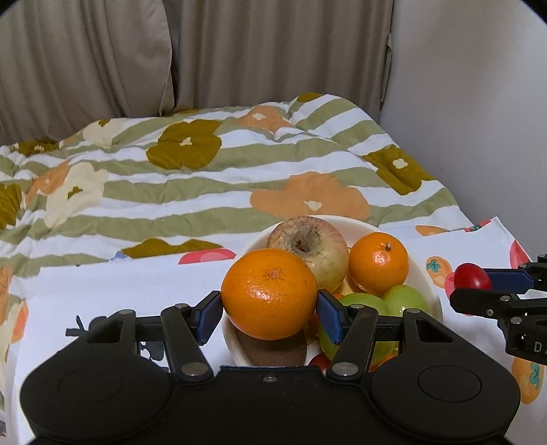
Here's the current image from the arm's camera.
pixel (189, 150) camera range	73.6 cm
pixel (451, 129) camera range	73.9 cm
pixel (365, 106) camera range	116.6 cm
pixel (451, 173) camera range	80.3 cm
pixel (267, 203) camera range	59.9 cm
